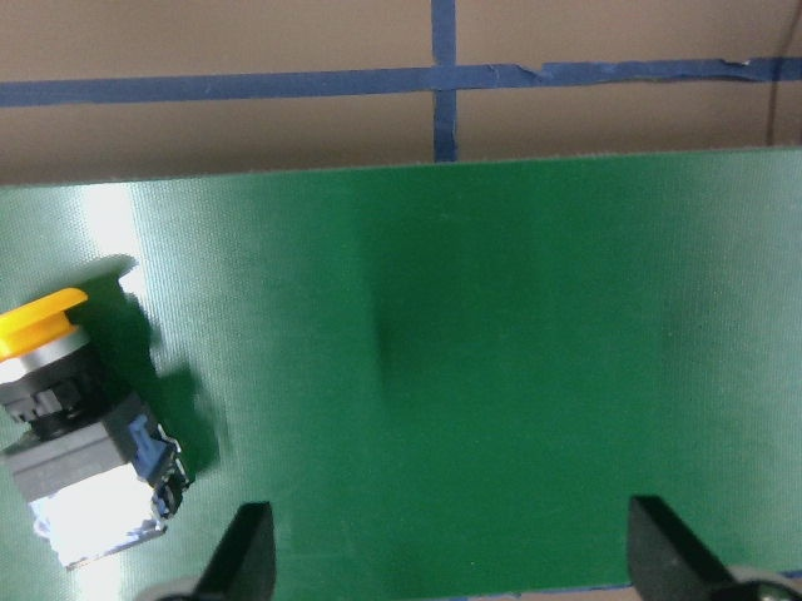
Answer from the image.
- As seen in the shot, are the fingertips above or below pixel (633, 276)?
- Below.
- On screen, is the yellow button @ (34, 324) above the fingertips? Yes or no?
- Yes.
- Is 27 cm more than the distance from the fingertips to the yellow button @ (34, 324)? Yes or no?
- Yes.
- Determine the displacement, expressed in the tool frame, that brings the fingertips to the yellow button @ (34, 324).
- Left: 12.2 cm, then up: 4.9 cm, then forward: 1.9 cm.
